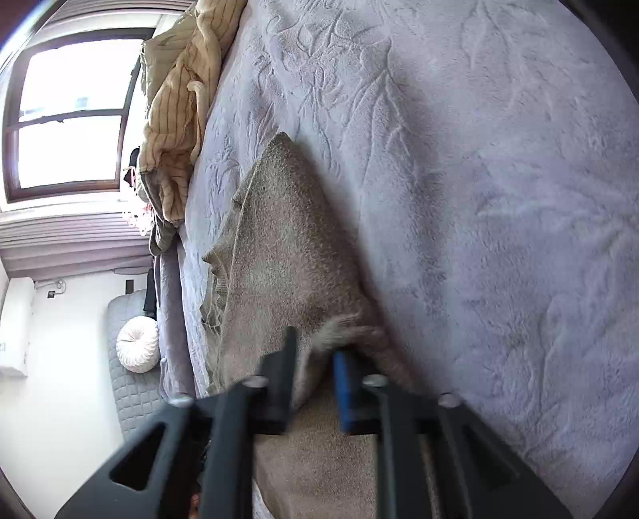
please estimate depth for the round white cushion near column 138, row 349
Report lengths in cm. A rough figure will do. 112
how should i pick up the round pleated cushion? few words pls grip gently around its sides
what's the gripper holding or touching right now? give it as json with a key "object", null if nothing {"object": "brown cloth"}
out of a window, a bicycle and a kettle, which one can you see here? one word window
